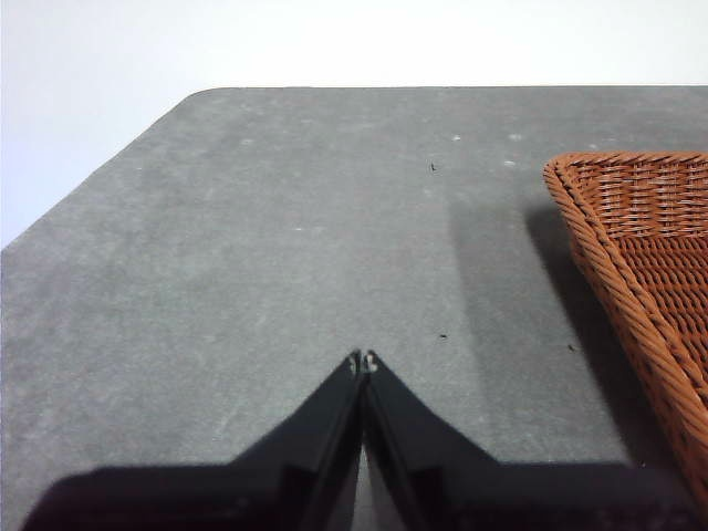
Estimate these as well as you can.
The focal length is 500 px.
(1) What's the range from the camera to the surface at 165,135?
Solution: 23.5 inches or so.
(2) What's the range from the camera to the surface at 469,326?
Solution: 12.2 inches or so.
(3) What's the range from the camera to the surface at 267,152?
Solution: 21.4 inches or so.
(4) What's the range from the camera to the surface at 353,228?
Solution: 16.1 inches or so.
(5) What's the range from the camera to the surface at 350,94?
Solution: 27.9 inches or so.
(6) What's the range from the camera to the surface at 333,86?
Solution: 28.9 inches or so.
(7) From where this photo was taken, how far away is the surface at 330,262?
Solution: Approximately 14.5 inches.
